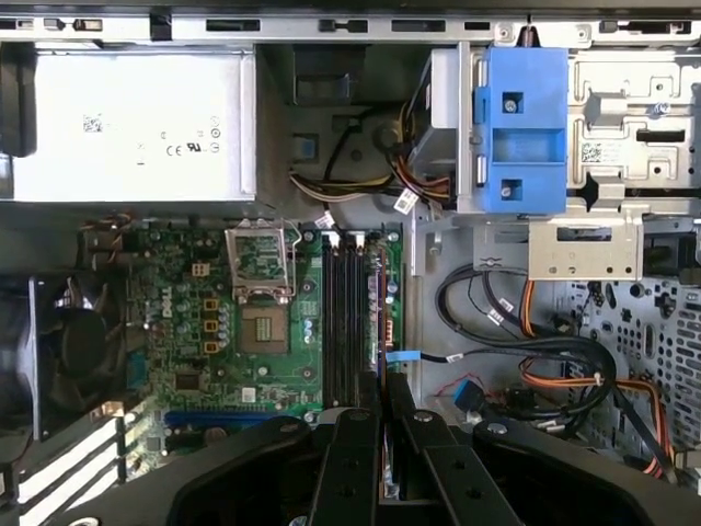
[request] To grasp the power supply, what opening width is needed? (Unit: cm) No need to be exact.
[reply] To grasp the power supply, the gripper must open about 8 centimetres.
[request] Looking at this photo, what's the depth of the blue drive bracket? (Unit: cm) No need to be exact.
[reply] In camera coordinates, the blue drive bracket has a depth of 22 centimetres.
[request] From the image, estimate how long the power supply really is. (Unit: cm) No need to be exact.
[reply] Physically, the power supply is about 12 centimetres in length.
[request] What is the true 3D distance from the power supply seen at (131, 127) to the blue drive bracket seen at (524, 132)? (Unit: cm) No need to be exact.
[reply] The blue drive bracket lies at a distance from the power supply of about 20 centimetres.
